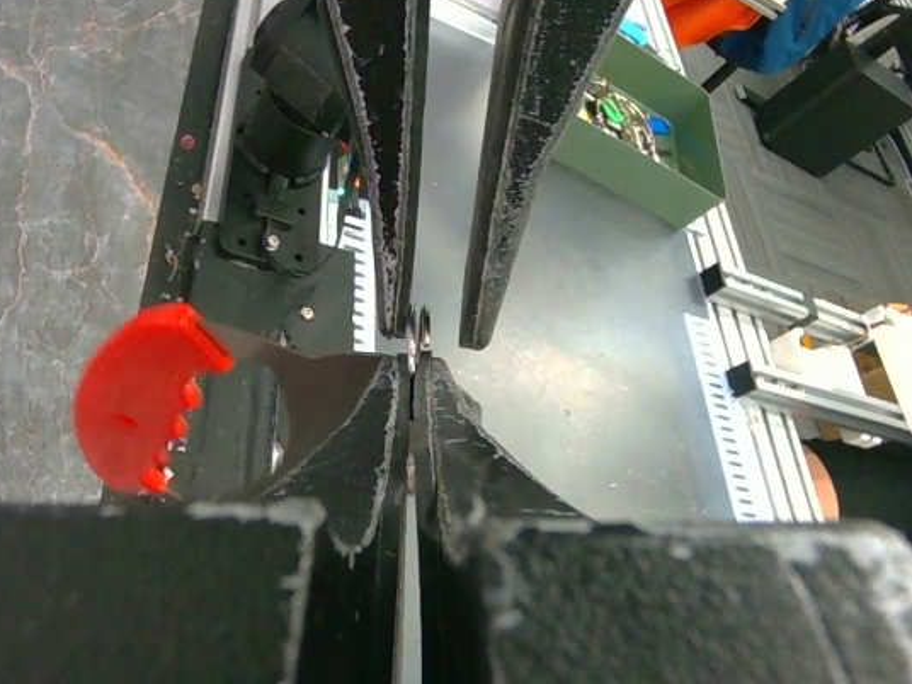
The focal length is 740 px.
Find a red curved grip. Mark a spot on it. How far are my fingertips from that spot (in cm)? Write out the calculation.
Where the fingertips would meet: at (413, 369), depth ≈ 14.9 cm
Red curved grip: at (136, 395), depth ≈ 16.9 cm
Forward = object depth - fingertip depth = 16.9 - 14.9 = 2.0 cm
Right of the fingertips ≈ -6.4 cm
Down from the fingertips ≈ 0.9 cm
Straight-line distance = √(forward² + right² + down²) = √(2.0² + (-6.4)² + 0.9²) = 6.8 cm
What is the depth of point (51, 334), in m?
0.41
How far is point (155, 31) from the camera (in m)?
0.55
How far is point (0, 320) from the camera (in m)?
0.39
